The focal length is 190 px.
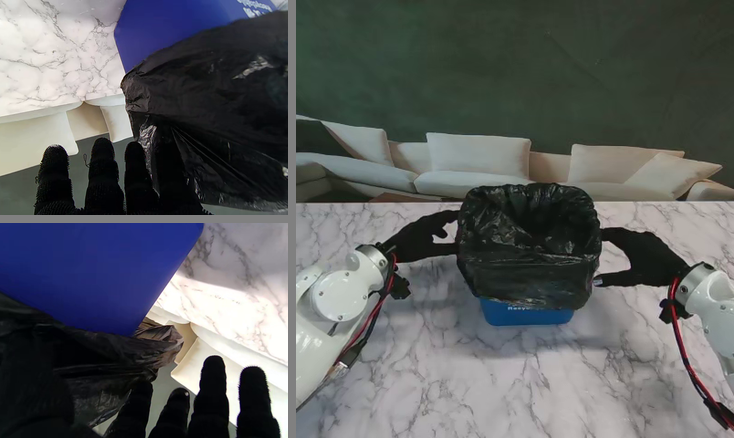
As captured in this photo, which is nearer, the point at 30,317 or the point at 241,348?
the point at 30,317

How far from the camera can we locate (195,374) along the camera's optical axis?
0.522 m

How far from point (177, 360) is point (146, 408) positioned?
1.465ft

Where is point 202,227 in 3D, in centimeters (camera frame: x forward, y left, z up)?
(21.0, -6.6, 11.5)

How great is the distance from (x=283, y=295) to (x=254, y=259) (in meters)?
0.057

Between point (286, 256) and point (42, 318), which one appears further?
point (286, 256)

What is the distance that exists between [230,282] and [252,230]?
0.086 meters

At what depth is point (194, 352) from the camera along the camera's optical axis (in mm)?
556

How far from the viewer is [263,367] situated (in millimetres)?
444

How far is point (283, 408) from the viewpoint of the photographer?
0.407 meters

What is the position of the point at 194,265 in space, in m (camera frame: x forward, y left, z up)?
(0.275, -0.075, 0.096)

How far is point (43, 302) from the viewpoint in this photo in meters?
0.102

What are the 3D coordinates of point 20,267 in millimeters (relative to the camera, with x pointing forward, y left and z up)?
(92, 56, 29)

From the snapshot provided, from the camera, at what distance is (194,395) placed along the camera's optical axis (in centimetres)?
50.1

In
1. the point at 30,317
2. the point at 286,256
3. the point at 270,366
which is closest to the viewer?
the point at 30,317

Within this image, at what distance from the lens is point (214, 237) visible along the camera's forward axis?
0.694 ft

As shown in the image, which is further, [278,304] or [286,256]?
[278,304]

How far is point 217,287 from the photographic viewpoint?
0.280 meters

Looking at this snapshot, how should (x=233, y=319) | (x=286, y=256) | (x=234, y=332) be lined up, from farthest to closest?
(x=234, y=332)
(x=233, y=319)
(x=286, y=256)

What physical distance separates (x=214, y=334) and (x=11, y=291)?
1.599 feet

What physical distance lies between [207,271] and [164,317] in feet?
1.289

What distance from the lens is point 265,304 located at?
9.37 inches

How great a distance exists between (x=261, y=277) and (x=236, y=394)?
35.2cm
